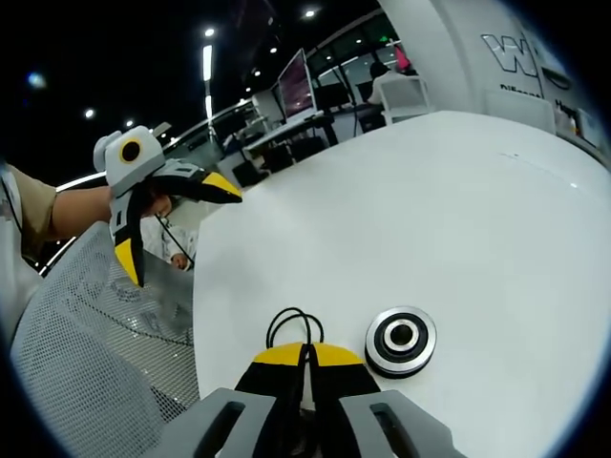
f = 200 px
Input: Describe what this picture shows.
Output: A gripper with yellow-tipped fingers is at a white table with a black and silver ring-shaped object and thin black loops, while a second similar gripper is held over a mesh container at the left and an office is visible behind.
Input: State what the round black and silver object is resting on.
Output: The round black and silver object is on a white table.
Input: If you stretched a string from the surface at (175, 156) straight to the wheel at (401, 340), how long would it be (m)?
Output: about 5.115 m
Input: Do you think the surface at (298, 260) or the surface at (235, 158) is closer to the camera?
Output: the surface at (298, 260)
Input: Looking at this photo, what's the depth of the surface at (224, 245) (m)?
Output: about 0.308 m
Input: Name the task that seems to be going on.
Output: Picking up a thin black loop
